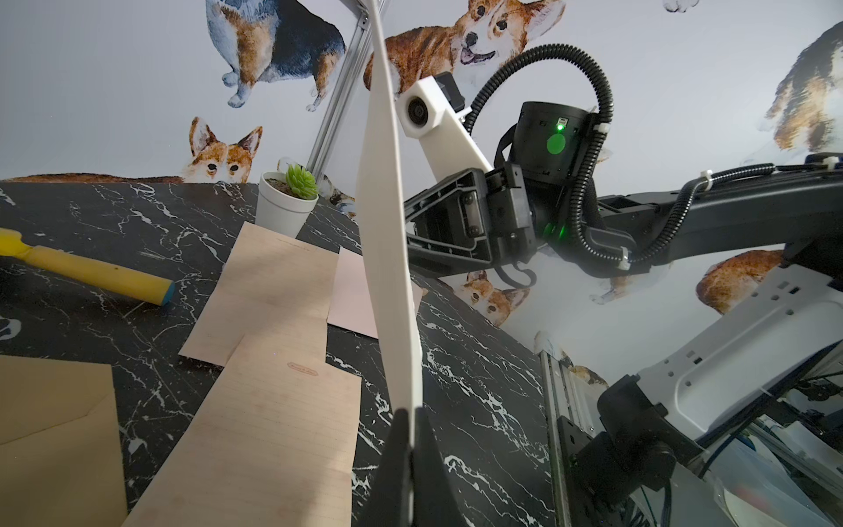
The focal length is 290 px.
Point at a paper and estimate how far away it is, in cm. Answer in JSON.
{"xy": [276, 279], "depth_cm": 39.5}
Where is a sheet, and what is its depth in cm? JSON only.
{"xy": [259, 462], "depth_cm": 23.7}
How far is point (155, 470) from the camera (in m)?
0.204
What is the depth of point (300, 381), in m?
0.312
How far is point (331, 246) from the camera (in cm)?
57.7
